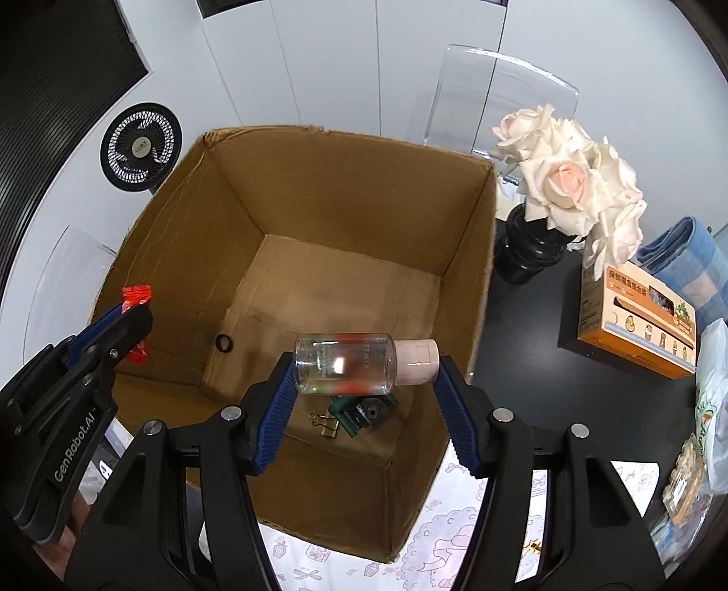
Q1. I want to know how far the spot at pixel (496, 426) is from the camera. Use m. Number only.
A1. 0.070

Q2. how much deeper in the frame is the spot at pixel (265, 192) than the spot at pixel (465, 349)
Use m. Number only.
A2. 0.162

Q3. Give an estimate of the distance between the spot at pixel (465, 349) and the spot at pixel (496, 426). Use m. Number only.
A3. 0.081

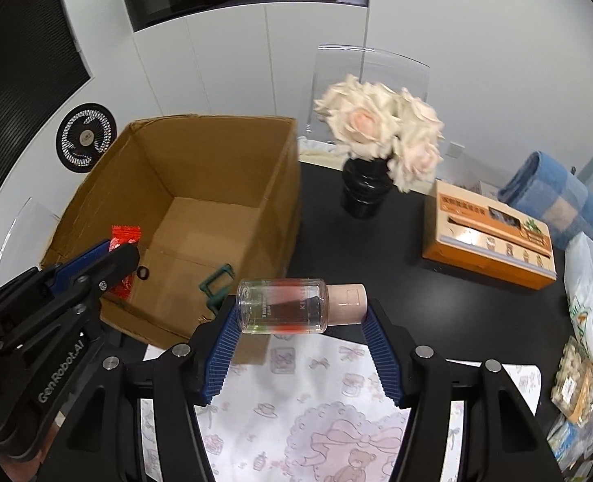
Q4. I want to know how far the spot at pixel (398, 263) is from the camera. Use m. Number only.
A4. 0.419

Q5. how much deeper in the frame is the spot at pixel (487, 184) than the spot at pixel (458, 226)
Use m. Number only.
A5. 0.765

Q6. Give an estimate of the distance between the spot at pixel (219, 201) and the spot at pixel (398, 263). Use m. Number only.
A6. 0.356

